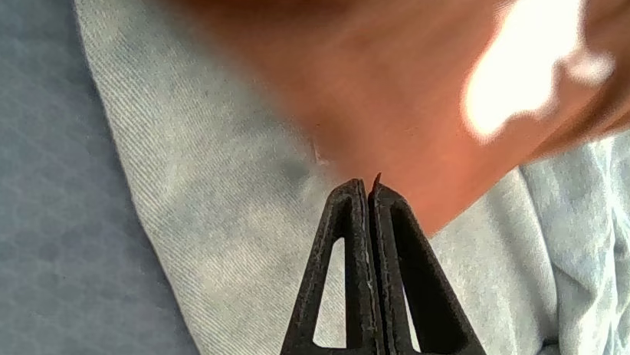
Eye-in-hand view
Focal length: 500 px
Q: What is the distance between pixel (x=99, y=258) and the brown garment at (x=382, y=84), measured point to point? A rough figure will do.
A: 118mm
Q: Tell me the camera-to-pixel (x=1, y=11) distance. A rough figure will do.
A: 148mm
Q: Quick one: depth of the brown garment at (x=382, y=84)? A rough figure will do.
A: 189mm
